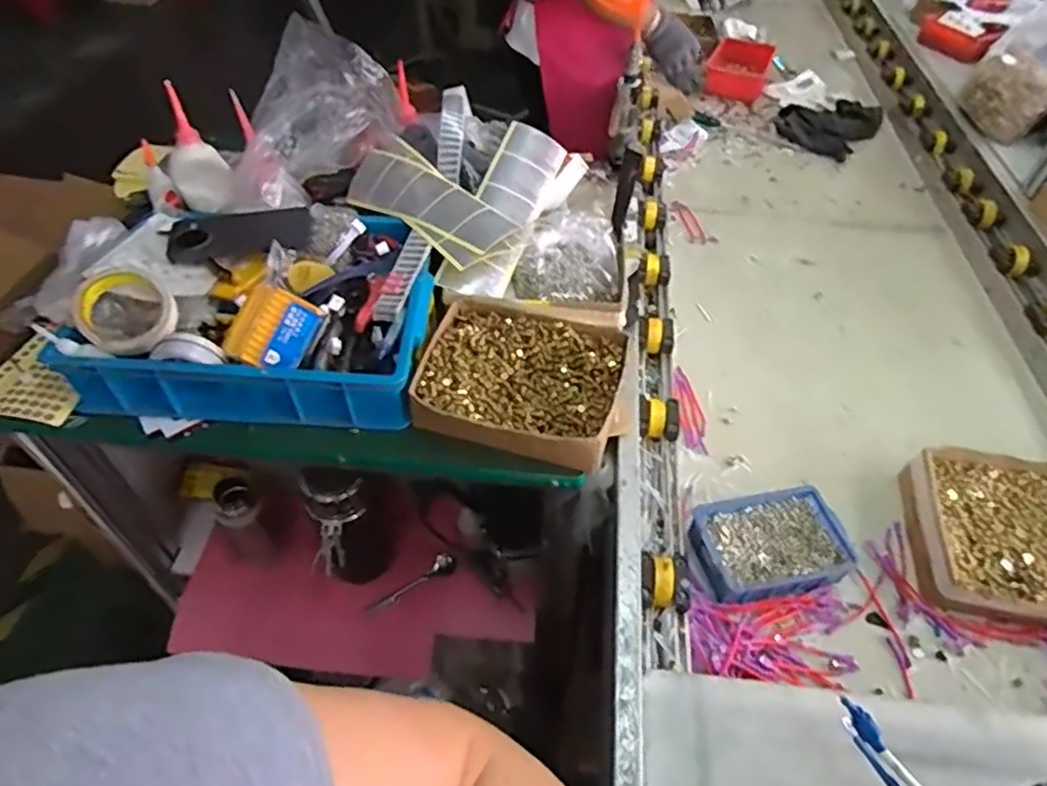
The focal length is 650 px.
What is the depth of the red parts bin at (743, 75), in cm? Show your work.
Edges: (744, 39), (727, 100)
Physical size ≈ 14.5 cm
Apparent size = √((744 − 727)² + (100 − 39)²) = 63 px
Depth = focal length × physical size ÷ apparent size = 650 × 14.5 ÷ 63 = 149.6 cm
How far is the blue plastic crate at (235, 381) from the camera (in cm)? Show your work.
Edges: (40, 359), (433, 280)
Physical size ≈ 47.4 cm
Apparent size = √((433 − 40)² + (359 − 280)²) = 401 px
Depth = focal length × physical size ÷ apparent size = 650 × 47.4 ÷ 401 = 76.8 cm
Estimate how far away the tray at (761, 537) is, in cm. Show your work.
Edges: (697, 559), (845, 531)
Physical size ≈ 16.0 cm
Apparent size = √((845 − 697)² + (559 − 531)²) = 151 px
Depth = focal length × physical size ÷ apparent size = 650 × 16.0 ÷ 151 = 68.9 cm
